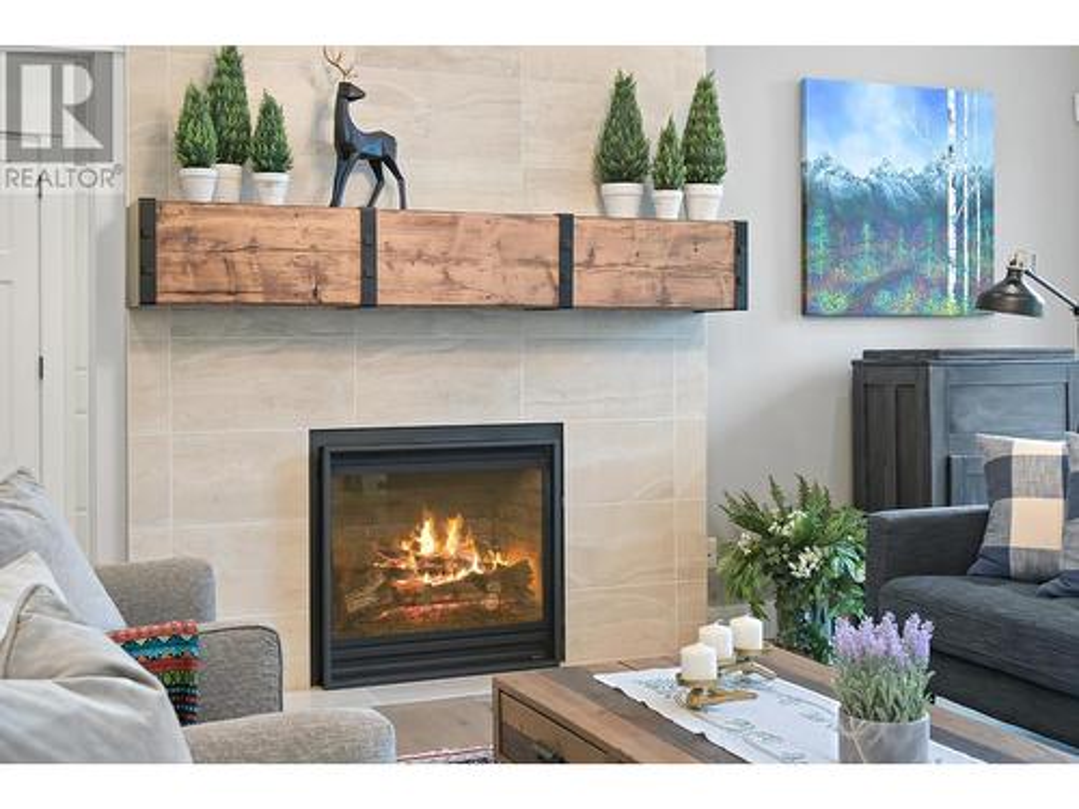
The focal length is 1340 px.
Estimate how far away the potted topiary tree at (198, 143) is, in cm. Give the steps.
Opposite edges: (194, 83), (196, 202)
Physical size: about 36.1 cm
Size in pixels = sqrt((196 - 194)^2 + (202 - 83)^2) = 119 px
Distance = focal length * physical size / size in pixels = 1340 * 36.1 / 119 = 406.5 cm
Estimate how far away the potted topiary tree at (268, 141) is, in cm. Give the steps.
Opposite edges: (267, 91), (267, 204)
Physical size: about 35.2 cm
Size in pixels = 204 - 91 = 113 px
Distance = focal length * physical size / size in pixels = 1340 * 35.2 / 113 = 417.4 cm
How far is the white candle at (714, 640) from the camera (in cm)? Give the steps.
Opposite edges: (718, 622), (718, 662)
Physical size: about 8.3 cm
Size in pixels = 662 - 622 = 40 px
Distance = focal length * physical size / size in pixels = 1340 * 8.3 / 40 = 278.1 cm
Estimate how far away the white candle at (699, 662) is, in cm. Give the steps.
Opposite edges: (699, 642), (699, 682)
Physical size: about 8.0 cm
Size in pixels = 682 - 642 = 40 px
Distance = focal length * physical size / size in pixels = 1340 * 8.0 / 40 = 268.0 cm
